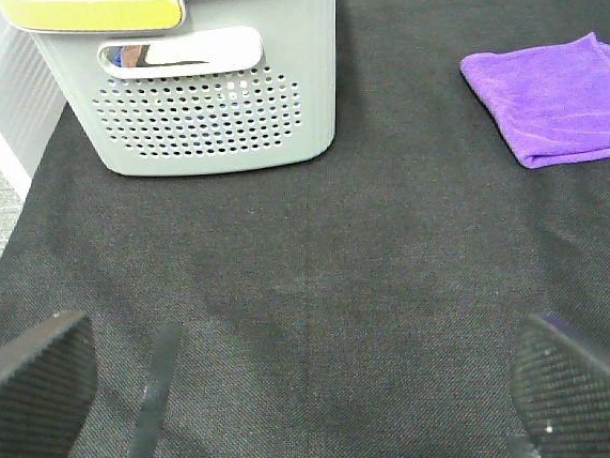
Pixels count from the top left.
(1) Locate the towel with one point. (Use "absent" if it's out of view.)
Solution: x=566, y=112
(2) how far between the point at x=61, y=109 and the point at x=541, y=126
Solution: 56.8 centimeters
